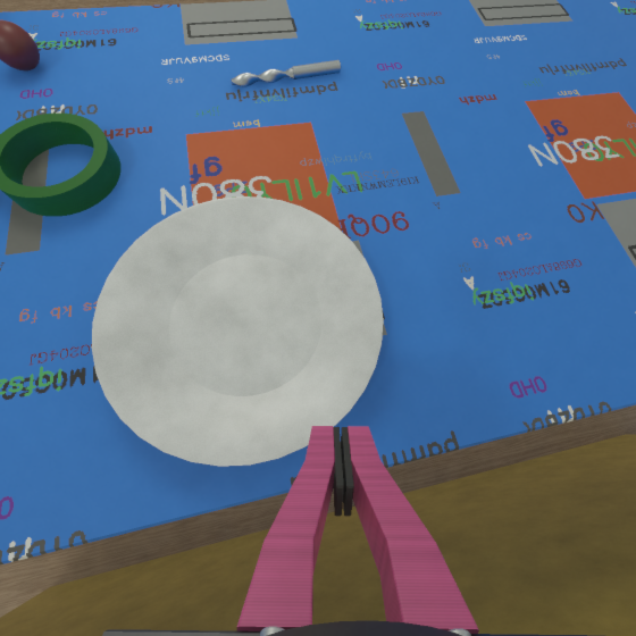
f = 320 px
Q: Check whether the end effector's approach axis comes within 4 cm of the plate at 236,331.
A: no
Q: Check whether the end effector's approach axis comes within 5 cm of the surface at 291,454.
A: no
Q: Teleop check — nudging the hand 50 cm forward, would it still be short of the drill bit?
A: no
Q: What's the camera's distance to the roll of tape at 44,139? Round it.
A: approx. 30 cm
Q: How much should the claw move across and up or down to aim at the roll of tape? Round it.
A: 27 cm to the left and 12 cm up
